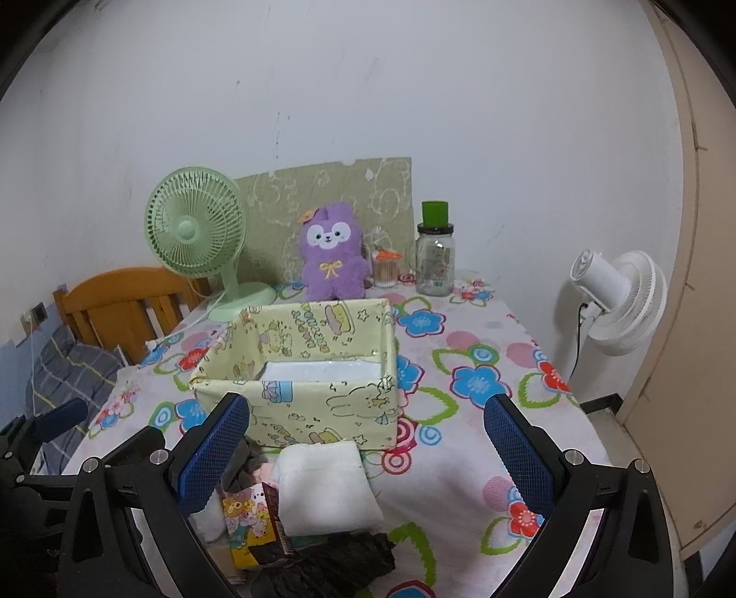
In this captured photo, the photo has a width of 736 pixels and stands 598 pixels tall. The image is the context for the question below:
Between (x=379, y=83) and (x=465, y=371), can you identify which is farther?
(x=379, y=83)

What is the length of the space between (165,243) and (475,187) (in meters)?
0.678

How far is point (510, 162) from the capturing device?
21.49 inches

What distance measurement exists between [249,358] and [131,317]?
76.0 cm

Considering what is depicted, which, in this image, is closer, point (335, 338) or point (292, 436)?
point (292, 436)

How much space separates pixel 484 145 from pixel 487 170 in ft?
0.204

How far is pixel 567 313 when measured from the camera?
727 mm

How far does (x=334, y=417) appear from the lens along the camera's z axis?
9.24 inches

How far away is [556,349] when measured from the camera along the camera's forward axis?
792mm

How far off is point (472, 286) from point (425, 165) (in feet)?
0.963

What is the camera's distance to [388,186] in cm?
59.5

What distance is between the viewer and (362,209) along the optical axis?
62.1cm

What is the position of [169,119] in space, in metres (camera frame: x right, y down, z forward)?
(-0.521, -0.521, 0.481)

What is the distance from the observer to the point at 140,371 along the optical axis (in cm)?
40.2

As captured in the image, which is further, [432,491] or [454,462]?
[454,462]

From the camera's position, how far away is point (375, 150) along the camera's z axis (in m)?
0.555

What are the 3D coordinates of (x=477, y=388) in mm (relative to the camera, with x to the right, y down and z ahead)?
(139, 92, 326)
